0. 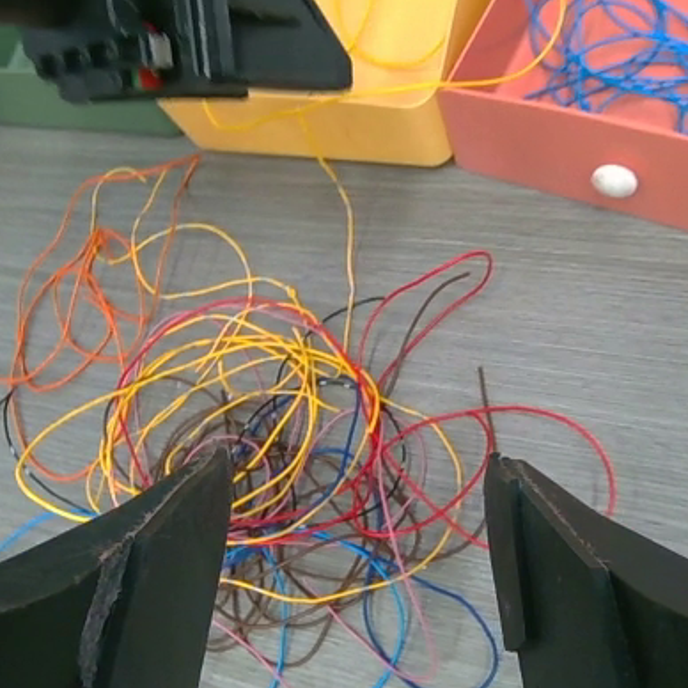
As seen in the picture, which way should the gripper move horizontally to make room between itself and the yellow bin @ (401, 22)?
left
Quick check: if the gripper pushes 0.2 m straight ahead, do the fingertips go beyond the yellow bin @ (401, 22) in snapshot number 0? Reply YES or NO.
NO
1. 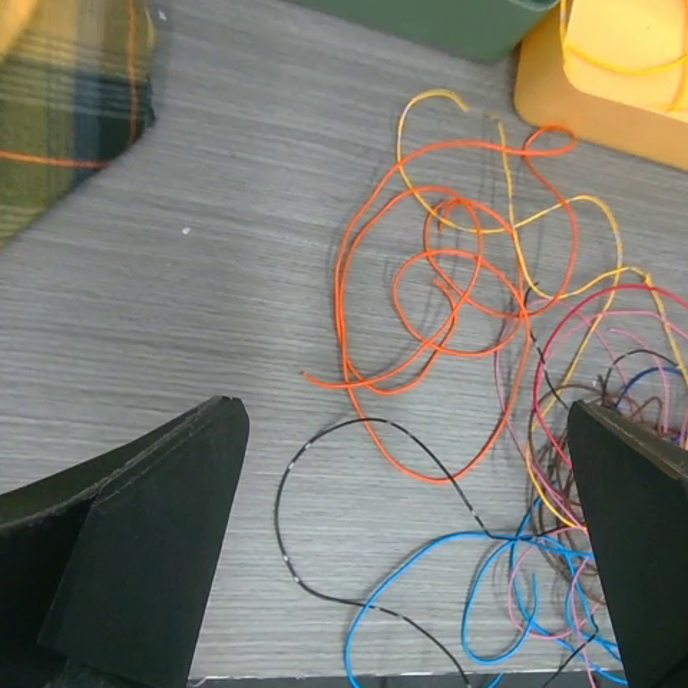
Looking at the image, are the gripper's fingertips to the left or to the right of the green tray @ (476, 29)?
left
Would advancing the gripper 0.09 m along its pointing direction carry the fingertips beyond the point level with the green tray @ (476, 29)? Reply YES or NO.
NO
